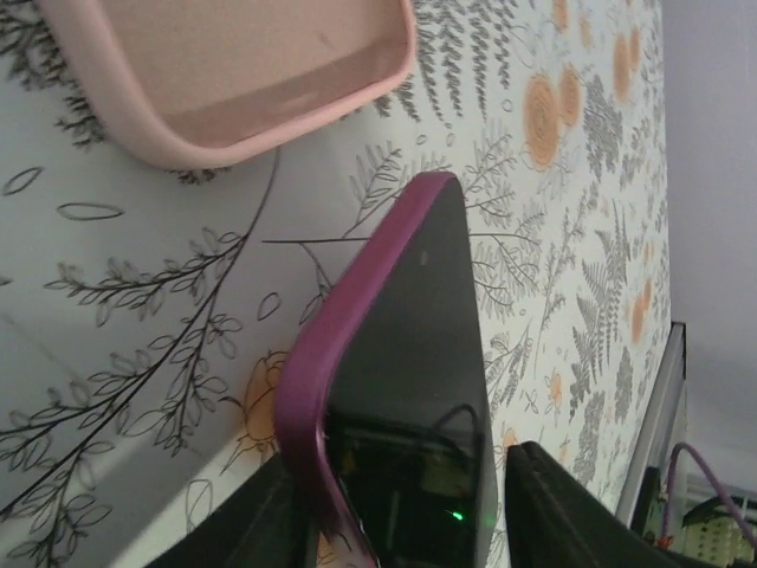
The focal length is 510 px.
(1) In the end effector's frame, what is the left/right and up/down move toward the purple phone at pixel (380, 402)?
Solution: Left 6 mm / up 16 mm
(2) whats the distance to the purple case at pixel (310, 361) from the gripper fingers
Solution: Approx. 35 mm
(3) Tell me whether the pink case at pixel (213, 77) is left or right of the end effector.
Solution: Left
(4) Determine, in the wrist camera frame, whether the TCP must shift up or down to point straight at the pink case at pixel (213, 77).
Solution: Up
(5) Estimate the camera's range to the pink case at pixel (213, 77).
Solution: Approx. 92 mm
